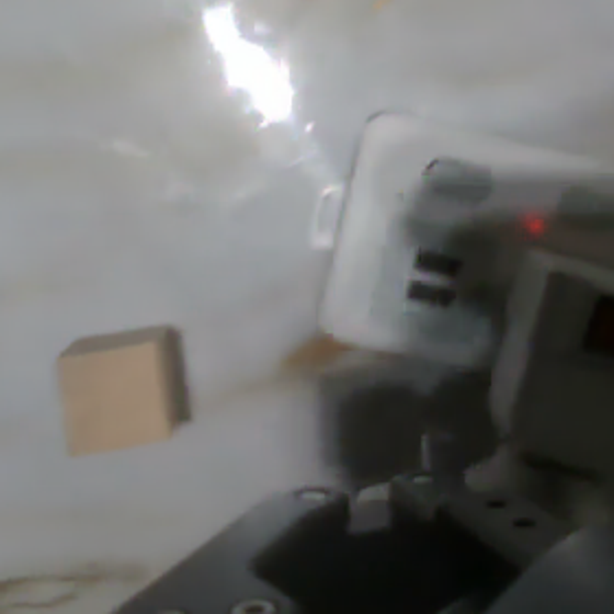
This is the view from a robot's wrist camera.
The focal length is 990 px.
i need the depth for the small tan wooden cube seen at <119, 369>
29.4 centimetres

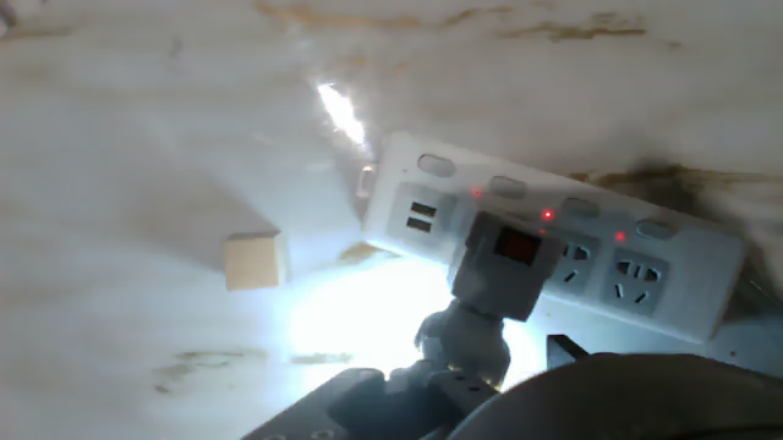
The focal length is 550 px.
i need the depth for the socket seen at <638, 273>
29.3 centimetres

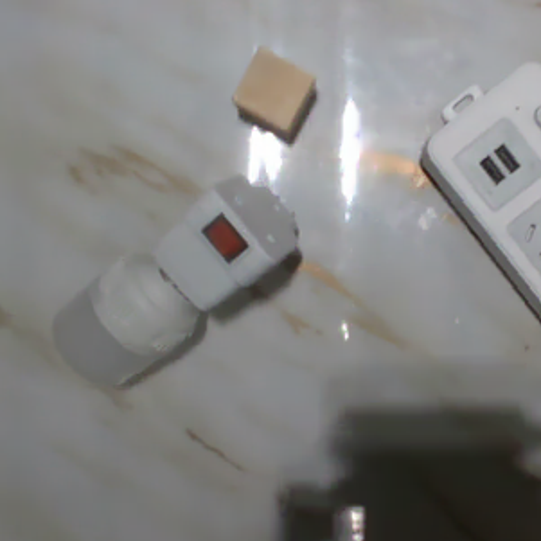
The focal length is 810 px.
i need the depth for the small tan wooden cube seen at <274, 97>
38.6 centimetres

